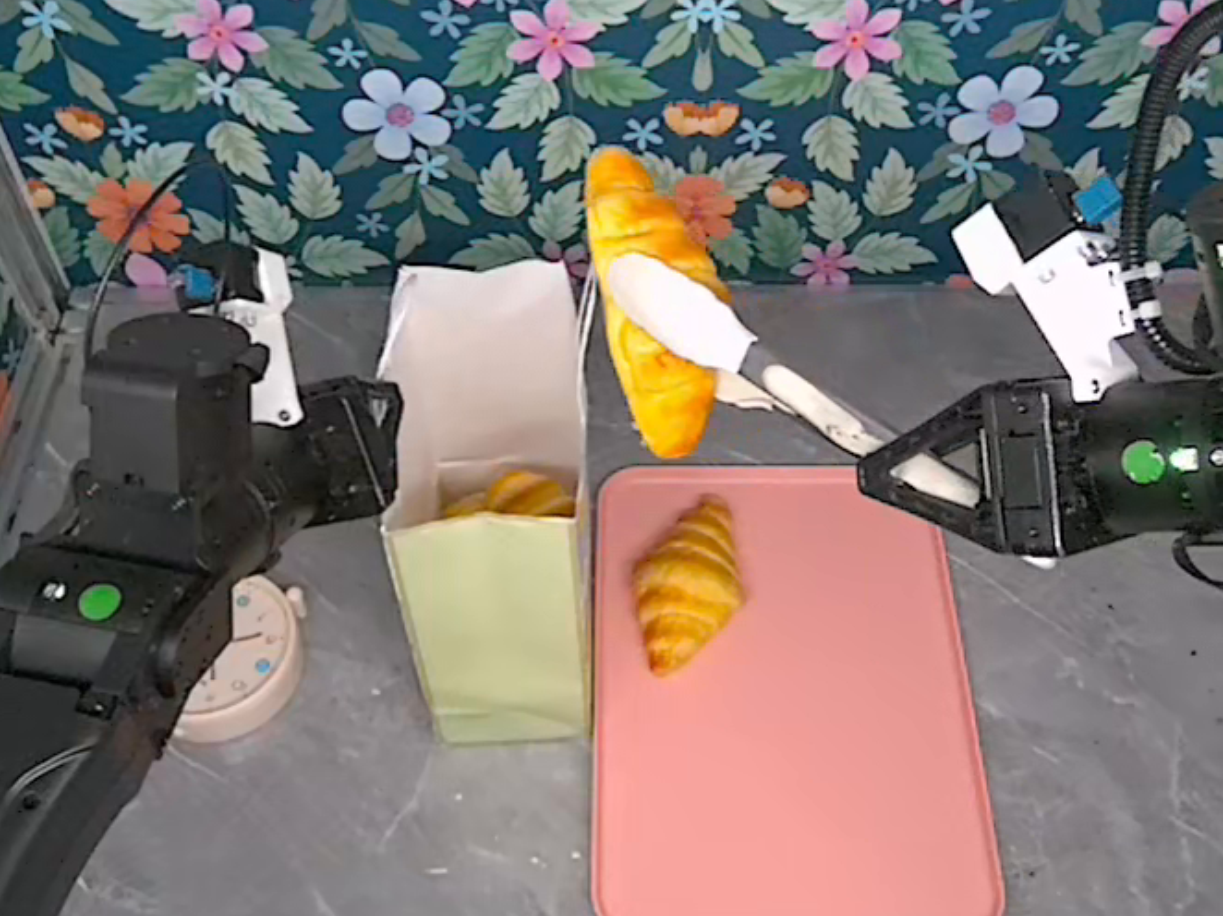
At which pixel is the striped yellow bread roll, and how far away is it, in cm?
(518, 492), 95.2 cm
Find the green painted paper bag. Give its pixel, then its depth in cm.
(486, 516), 76.1 cm
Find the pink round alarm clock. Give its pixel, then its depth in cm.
(244, 693), 95.1 cm
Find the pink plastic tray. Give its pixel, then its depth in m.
(787, 750), 0.966 m
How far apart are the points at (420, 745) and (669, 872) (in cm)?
19.8
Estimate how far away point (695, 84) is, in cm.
110.1
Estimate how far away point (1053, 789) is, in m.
0.941
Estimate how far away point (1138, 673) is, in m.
0.992
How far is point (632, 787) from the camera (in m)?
0.929
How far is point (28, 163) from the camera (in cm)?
115.7
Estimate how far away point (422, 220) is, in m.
1.210
